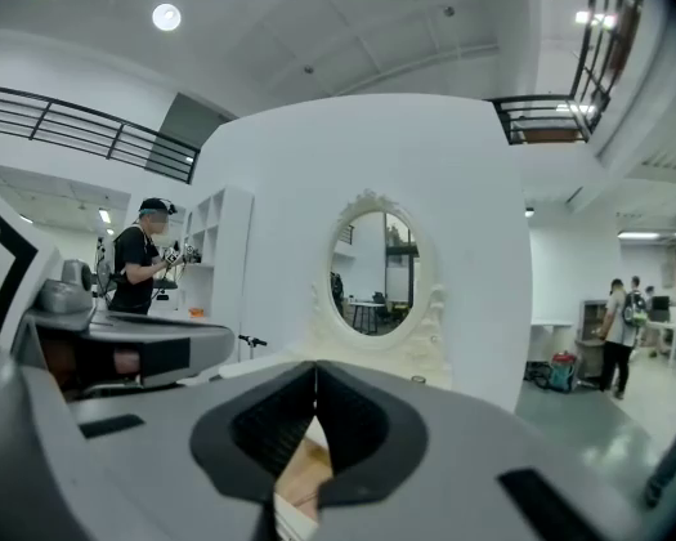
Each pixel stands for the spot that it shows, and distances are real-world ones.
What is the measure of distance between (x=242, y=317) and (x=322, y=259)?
0.89 meters

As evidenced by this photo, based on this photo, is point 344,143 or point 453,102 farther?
point 344,143

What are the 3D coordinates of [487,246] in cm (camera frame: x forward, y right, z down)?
(63.8, 56.1, -8.4)

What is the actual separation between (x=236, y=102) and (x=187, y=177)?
1861 millimetres

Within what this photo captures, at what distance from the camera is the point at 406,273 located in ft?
2.64

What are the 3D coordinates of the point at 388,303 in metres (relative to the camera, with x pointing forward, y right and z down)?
(0.838, 0.220, 0.144)

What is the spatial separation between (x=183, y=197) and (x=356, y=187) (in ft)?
10.93

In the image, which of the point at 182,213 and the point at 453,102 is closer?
the point at 453,102

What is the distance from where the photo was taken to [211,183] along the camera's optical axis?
2.09m

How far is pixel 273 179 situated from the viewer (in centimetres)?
134.3

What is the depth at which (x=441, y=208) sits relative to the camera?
2.400ft

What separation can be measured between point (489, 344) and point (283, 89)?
18.416 feet

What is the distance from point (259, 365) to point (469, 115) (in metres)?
1.55

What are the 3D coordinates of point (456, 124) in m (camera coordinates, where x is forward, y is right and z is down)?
(0.696, 0.560, -0.660)

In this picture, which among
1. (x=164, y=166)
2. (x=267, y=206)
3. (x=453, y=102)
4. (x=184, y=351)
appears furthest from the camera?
(x=164, y=166)

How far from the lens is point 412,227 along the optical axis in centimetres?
75.4

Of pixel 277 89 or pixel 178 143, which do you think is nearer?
pixel 178 143

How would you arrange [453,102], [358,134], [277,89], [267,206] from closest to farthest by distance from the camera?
1. [453,102]
2. [358,134]
3. [267,206]
4. [277,89]

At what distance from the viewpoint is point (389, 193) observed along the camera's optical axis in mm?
850

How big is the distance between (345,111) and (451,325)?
52.05 inches

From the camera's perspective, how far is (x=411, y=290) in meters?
0.79

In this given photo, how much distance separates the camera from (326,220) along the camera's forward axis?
1032 millimetres

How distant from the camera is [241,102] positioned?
9.553 feet
